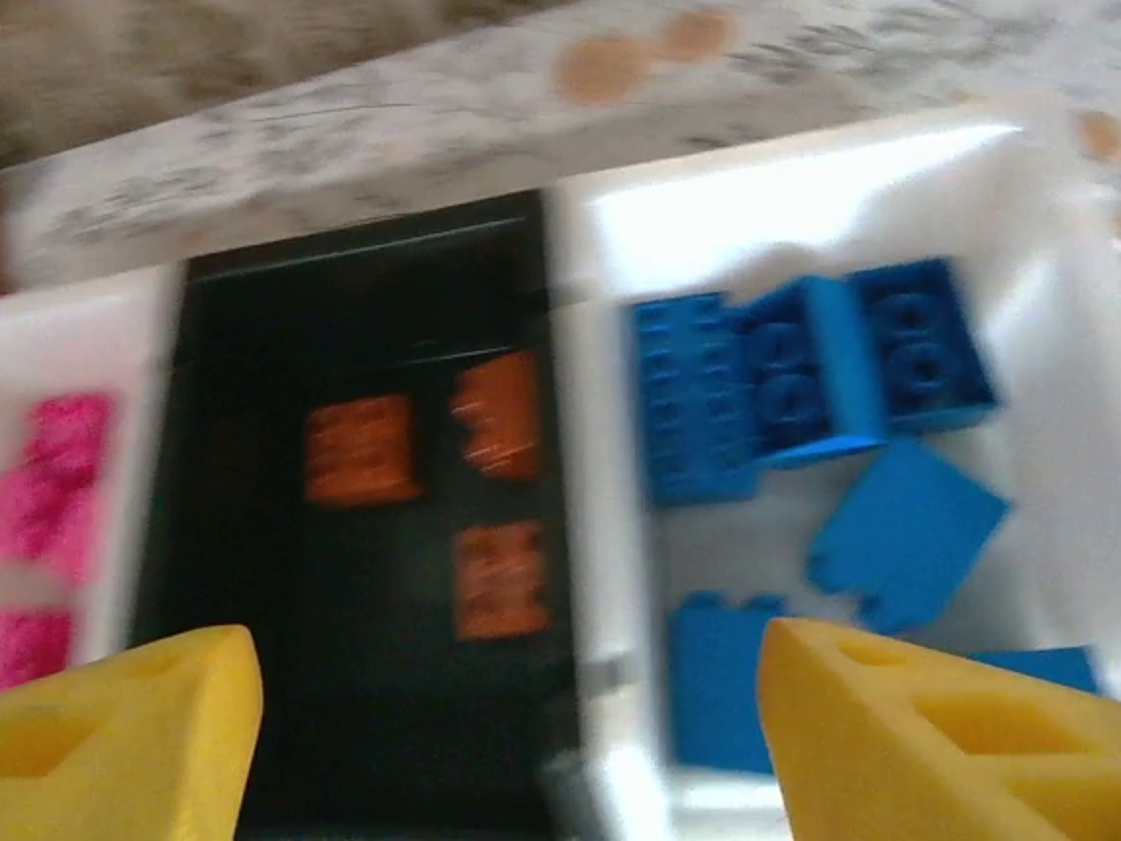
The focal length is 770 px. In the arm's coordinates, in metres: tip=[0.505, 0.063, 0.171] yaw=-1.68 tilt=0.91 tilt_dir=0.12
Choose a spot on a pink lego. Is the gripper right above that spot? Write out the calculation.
Pink lego: pixel (20, 645)
Where the gripper would land: (610, 687)
Error right in the picture ~ -0.209 m
Error up in the picture ~ 0.020 m
Picture right, in the arm's axes = (cos(yaw), sin(yaw)) = (cos(-1.68), sin(-1.68)) = (-0.109, -0.994)
Picture up, in the arm's axes = (-sin(yaw), cos(yaw)) = (0.994, -0.109)
Move = error right * picture right + error up * picture up = -0.209 * (-0.109, -0.994) + 0.020 * (0.994, -0.109) = (0.043, 0.206) m
Goal = tip + move = (0.505, 0.063) + (0.043, 0.206) = (0.548, 0.269) m
Distance to move = sqrt(0.043**2 + 0.206**2) = 0.210 m
Lined up (within 0.02 m)? 0.210 >= 0.02, so no
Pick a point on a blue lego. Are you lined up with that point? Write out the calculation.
Blue lego: pixel (900, 542)
Where the gripper would land: (610, 687)
Error right in the picture ~ 0.069 m
Error up in the picture ~ 0.033 m
Picture right, in the arm's axes = (cos(yaw), sin(yaw)) = (cos(-1.68), sin(-1.68)) = (-0.109, -0.994)
Picture up, in the arm's axes = (-sin(yaw), cos(yaw)) = (0.994, -0.109)
Move = error right * picture right + error up * picture up = 0.069 * (-0.109, -0.994) + 0.033 * (0.994, -0.109) = (0.025, -0.072) m
Goal = tip + move = (0.505, 0.063) + (0.025, -0.072) = (0.530, -0.009) m
Distance to move = sqrt(0.025**2 + (-0.072)**2) = 0.076 m
Lined up (within 0.02 m)? 0.076 >= 0.02, so no
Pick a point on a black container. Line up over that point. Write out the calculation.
Black container: pixel (404, 732)
Where the gripper would land: (610, 687)
Error right in the picture ~ -0.078 m
Error up in the picture ~ -0.008 m
Picture right, in the arm's axes = (cos(yaw), sin(yaw)) = (cos(-1.68), sin(-1.68)) = (-0.109, -0.994)
Picture up, in the arm's axes = (-sin(yaw), cos(yaw)) = (0.994, -0.109)
Move = error right * picture right + error up * picture up = -0.078 * (-0.109, -0.994) + (-0.008) * (0.994, -0.109) = (0.001, 0.078) m
Goal = tip + move = (0.505, 0.063) + (0.001, 0.078) = (0.506, 0.141) m
Distance to move = sqrt(0.001**2 + 0.078**2) = 0.078 m
Already lined up (within 0.02 m)? 0.078 >= 0.02, so no
